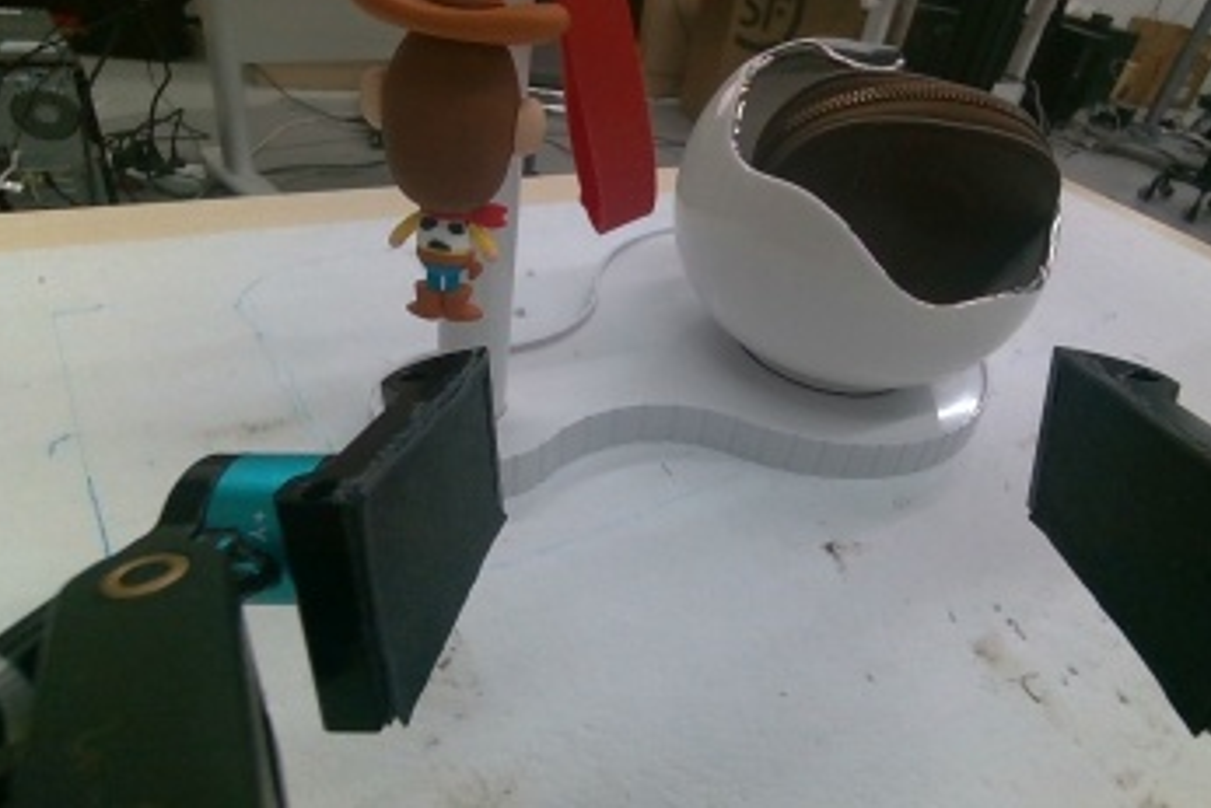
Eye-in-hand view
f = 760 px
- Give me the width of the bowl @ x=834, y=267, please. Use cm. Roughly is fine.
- Roughly 13 cm
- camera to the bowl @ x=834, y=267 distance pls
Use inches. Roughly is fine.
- Roughly 9 in
